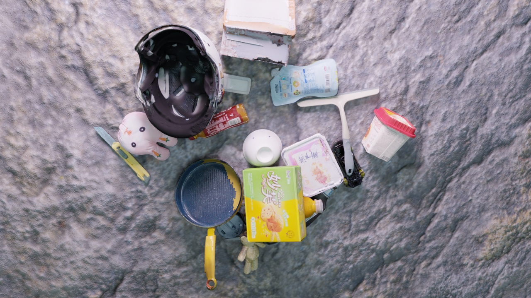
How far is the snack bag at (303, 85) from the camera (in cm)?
107.1
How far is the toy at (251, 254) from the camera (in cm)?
118.9
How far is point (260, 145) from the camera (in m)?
1.070
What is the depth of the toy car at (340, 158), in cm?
115.2
